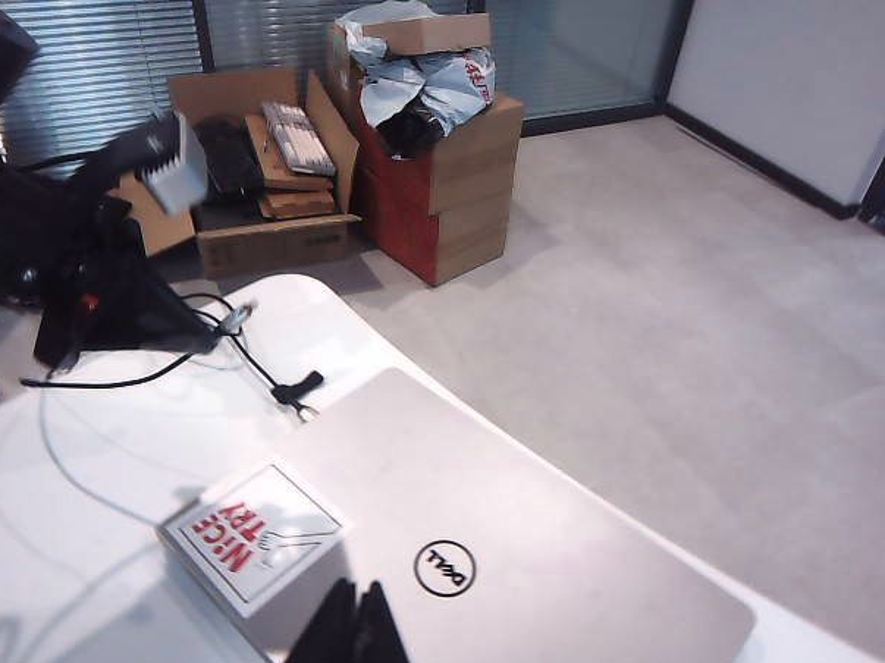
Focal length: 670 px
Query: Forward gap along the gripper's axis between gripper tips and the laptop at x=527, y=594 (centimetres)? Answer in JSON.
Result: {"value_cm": 21.8}
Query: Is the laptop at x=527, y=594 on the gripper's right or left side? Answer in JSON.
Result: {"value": "right"}
